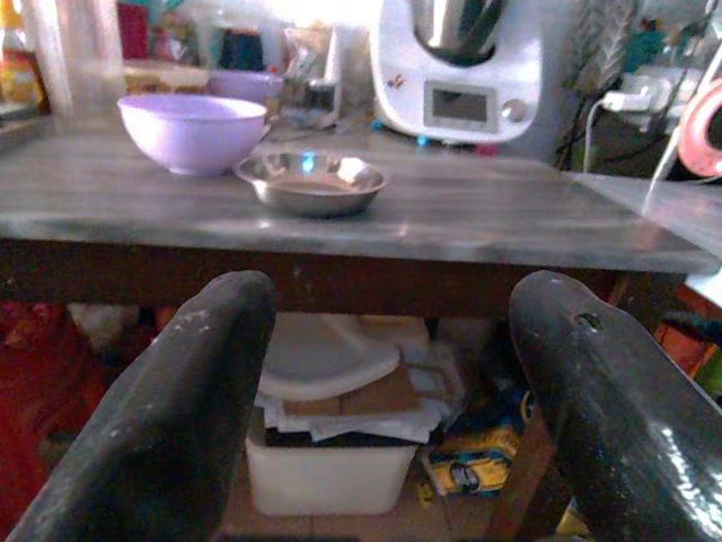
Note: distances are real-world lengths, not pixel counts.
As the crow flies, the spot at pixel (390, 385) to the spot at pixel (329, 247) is 527 mm.
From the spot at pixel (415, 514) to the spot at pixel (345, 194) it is 782 mm.
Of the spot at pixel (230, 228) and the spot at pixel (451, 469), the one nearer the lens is the spot at pixel (230, 228).
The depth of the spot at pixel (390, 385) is 837 mm.
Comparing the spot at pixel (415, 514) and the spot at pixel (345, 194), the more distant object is the spot at pixel (415, 514).
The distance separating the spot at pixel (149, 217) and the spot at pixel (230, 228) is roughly 66 mm.
